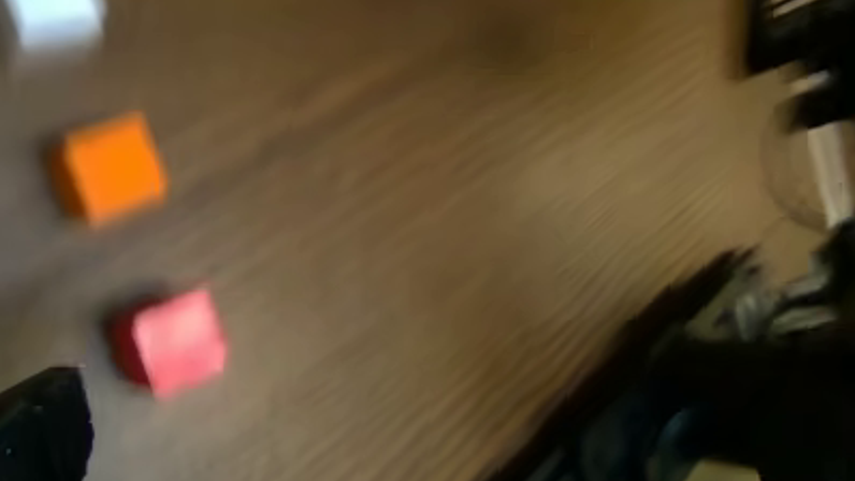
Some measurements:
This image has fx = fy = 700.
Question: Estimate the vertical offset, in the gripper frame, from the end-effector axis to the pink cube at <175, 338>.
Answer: Down by 8.1 centimeters

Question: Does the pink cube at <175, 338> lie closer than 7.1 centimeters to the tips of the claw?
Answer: No

